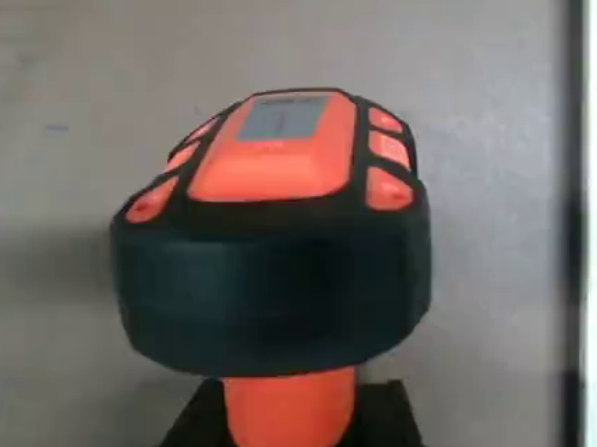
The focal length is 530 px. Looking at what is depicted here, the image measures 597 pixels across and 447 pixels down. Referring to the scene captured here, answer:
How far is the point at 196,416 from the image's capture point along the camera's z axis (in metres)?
0.12

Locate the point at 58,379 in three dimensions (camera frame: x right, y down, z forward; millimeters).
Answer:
(-94, 62, 213)

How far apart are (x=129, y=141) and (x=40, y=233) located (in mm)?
51

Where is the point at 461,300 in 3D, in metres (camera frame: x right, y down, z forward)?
(0.060, 0.029, 0.191)

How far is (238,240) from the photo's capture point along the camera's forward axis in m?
0.08

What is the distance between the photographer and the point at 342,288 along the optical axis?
0.08 meters

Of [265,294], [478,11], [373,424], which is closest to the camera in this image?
[265,294]

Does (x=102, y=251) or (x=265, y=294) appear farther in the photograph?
(x=102, y=251)

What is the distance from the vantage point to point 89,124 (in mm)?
208

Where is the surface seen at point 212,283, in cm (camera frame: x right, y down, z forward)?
(-1.3, 0.9, 8.1)

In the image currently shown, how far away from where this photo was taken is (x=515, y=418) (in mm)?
189

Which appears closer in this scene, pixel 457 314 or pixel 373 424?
pixel 373 424

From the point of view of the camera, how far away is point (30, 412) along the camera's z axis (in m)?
0.21

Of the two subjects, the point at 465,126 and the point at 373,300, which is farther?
the point at 465,126

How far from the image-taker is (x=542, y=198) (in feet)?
0.61

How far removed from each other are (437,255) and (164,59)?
0.409 feet

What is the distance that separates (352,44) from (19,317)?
0.544 feet

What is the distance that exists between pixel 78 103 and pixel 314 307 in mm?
164

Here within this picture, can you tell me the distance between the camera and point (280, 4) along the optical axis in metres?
0.20

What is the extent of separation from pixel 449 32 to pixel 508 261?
8.5cm

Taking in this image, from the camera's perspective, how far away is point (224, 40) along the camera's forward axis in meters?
0.20

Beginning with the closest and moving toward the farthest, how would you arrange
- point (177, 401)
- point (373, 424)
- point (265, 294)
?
point (265, 294), point (373, 424), point (177, 401)
